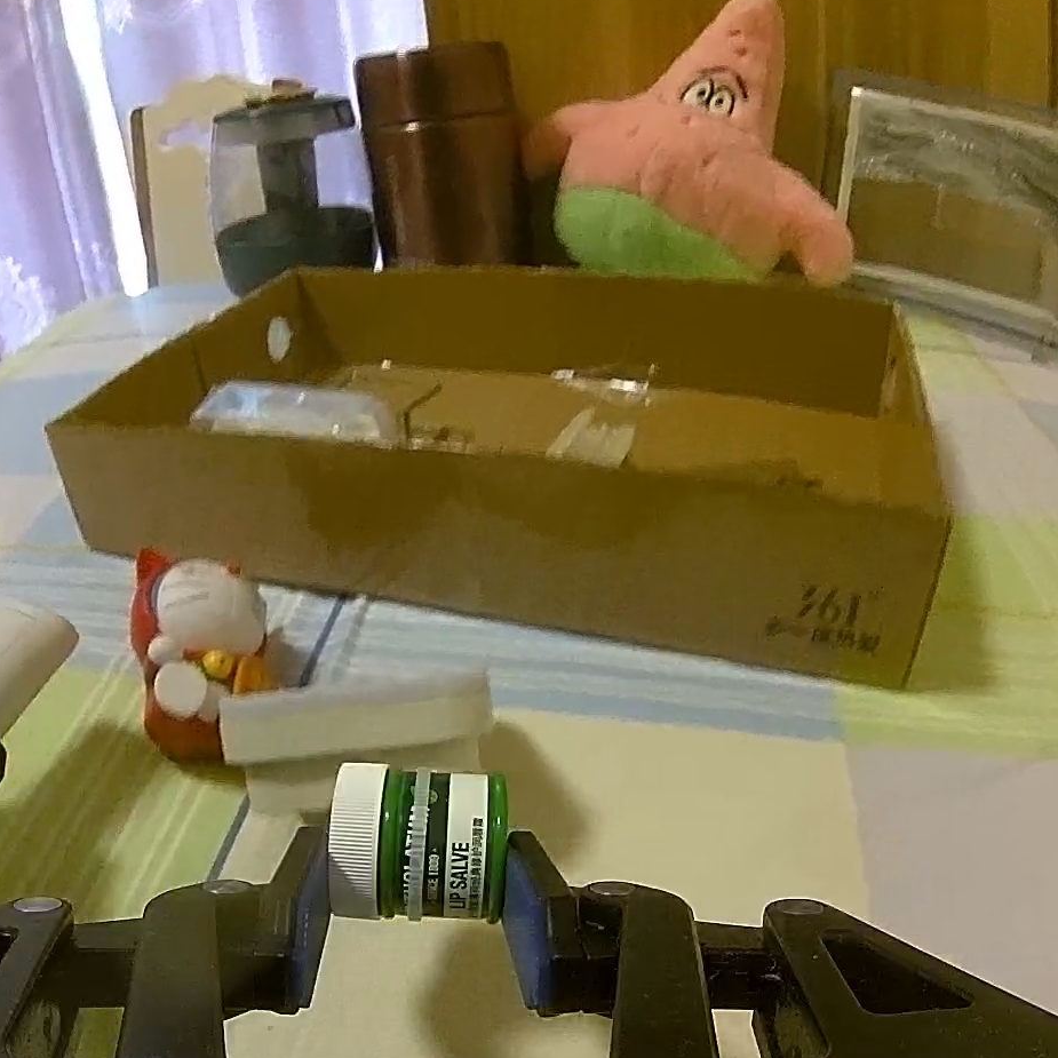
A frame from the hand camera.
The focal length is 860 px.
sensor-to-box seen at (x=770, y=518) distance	22.3 cm.
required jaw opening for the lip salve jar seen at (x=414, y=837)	2.6 cm.
